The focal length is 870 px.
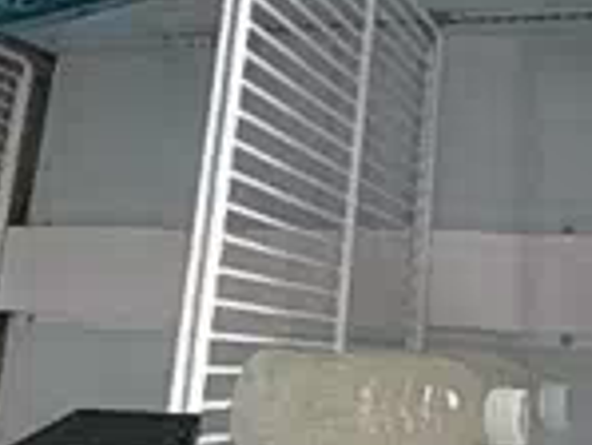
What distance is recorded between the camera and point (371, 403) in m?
0.455

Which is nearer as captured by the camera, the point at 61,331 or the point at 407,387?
the point at 407,387

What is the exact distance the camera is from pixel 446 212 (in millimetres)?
767

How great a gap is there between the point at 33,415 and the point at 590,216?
22.85 inches

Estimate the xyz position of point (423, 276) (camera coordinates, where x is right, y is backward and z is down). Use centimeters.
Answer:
(11.1, -75.1, 4.7)

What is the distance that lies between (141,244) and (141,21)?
8.37 inches

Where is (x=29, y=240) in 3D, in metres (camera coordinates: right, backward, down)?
(-0.254, -0.949, 0.016)

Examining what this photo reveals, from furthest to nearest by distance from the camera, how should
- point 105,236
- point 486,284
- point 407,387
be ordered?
1. point 105,236
2. point 486,284
3. point 407,387

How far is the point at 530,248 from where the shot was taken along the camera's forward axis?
0.717m

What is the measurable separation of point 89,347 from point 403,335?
0.339 metres

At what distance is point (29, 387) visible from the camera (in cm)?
95.1

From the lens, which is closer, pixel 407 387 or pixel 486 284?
pixel 407 387

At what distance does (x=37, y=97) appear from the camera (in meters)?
0.996

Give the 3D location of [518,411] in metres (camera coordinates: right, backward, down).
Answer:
(0.112, -0.432, 0.097)

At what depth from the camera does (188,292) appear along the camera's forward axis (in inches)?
18.01

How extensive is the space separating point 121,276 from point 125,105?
0.186 metres

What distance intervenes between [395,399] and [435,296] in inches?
12.01

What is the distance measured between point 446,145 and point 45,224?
43.9 centimetres

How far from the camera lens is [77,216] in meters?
0.964

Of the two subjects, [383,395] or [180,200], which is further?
[180,200]

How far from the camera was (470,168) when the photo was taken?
2.509ft

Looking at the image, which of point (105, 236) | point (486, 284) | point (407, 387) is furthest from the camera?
point (105, 236)

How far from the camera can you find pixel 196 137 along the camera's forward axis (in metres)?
0.917
